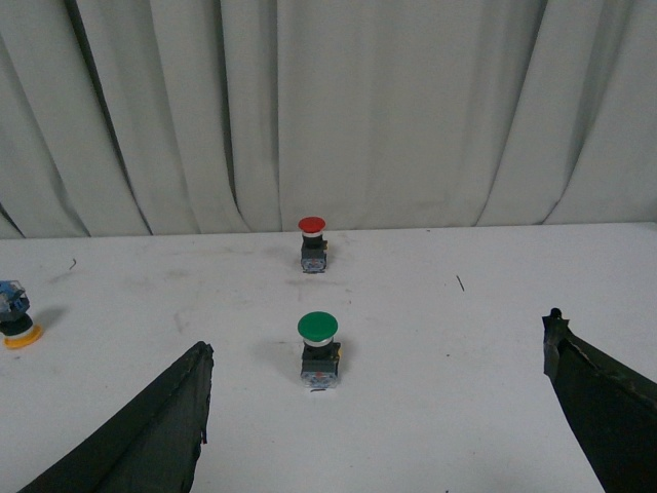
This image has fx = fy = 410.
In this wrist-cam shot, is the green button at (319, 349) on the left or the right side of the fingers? Left, that's it.
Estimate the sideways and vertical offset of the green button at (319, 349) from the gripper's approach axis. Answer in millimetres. Go 17 millimetres left and 207 millimetres down.
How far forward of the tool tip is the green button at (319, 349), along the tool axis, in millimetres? 215 millimetres along the approach axis.
